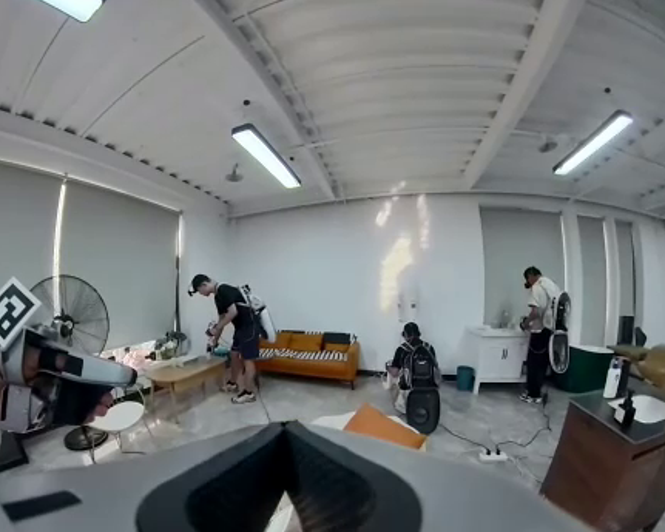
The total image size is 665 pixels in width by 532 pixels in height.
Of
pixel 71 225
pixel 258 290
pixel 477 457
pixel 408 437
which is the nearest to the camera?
pixel 408 437

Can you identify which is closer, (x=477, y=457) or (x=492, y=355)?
(x=477, y=457)

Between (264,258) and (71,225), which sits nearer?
(71,225)

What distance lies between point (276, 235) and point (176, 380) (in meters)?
2.859

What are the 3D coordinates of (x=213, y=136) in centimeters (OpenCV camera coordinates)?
(-122.0, -147.8, 225.4)

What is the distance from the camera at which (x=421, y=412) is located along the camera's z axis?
1.953 m

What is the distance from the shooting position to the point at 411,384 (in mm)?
2113

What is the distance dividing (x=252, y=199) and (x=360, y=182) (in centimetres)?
190.7

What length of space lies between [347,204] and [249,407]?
3.259 metres

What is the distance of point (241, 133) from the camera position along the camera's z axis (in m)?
1.698

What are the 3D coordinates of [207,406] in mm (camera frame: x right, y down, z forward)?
(-1390, 1585, 2084)

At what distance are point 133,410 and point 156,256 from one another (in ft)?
7.934

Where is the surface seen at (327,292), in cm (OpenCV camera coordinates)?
(-6.7, 41.1, 370.9)

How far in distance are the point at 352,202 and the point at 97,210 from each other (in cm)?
354.6

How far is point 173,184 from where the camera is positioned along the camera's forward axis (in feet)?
9.344

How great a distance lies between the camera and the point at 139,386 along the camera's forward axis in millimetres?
1929

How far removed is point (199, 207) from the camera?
3.468 metres

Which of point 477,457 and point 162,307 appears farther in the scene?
point 162,307

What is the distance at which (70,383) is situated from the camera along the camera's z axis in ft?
0.419

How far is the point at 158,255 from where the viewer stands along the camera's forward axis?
2.824 meters

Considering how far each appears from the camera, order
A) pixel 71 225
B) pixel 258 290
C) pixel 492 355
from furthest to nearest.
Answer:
1. pixel 258 290
2. pixel 492 355
3. pixel 71 225

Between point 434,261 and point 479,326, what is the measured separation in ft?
3.680

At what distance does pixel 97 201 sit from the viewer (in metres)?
1.938
